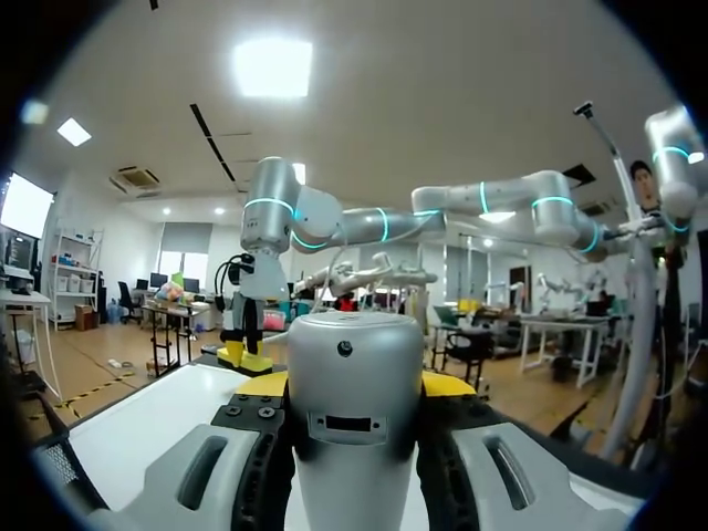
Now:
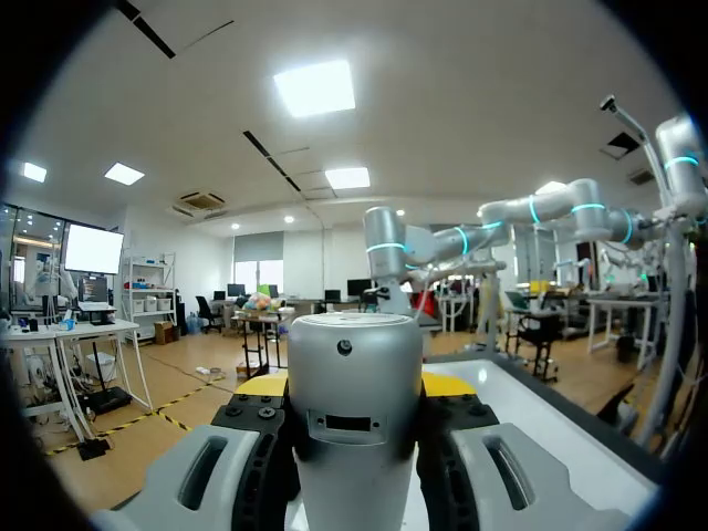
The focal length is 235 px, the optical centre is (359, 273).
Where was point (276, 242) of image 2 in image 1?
[203, 234]
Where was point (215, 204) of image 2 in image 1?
[150, 182]
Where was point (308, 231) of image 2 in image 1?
[235, 227]
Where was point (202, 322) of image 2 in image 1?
[123, 311]
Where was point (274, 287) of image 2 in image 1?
[196, 281]
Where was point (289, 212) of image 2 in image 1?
[220, 203]
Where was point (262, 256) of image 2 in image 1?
[188, 247]
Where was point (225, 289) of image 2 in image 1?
[148, 278]
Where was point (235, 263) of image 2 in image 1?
[161, 252]
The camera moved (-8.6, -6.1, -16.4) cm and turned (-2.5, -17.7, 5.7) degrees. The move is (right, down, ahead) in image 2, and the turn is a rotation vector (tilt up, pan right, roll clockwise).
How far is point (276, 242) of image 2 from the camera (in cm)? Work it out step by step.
Same point in image 1: (203, 234)
Lens distortion: too large to triangulate
Depth by eye ≈ 513.4 cm
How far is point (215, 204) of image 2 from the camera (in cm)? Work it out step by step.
Same point in image 1: (150, 182)
Lens distortion: too large to triangulate
Depth by eye ≈ 362.9 cm
